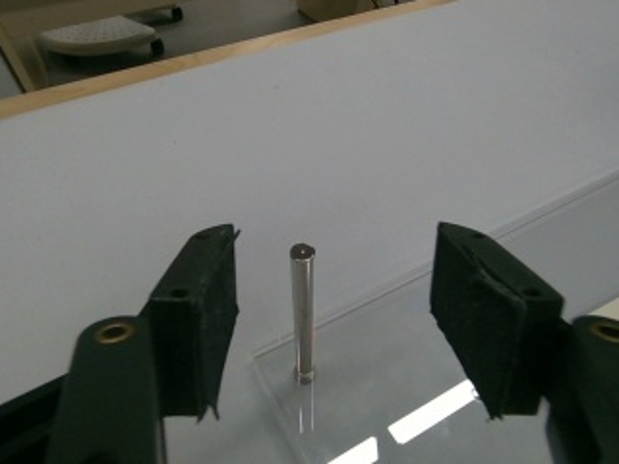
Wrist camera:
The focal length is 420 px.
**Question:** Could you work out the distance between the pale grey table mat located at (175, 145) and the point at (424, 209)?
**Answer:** 6 inches

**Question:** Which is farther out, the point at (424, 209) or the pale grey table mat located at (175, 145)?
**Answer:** the pale grey table mat located at (175, 145)

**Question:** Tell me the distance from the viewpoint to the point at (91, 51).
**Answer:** 59 inches

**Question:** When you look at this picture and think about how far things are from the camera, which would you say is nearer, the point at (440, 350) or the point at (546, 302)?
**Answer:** the point at (546, 302)

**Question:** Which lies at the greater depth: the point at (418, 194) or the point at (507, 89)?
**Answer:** the point at (507, 89)

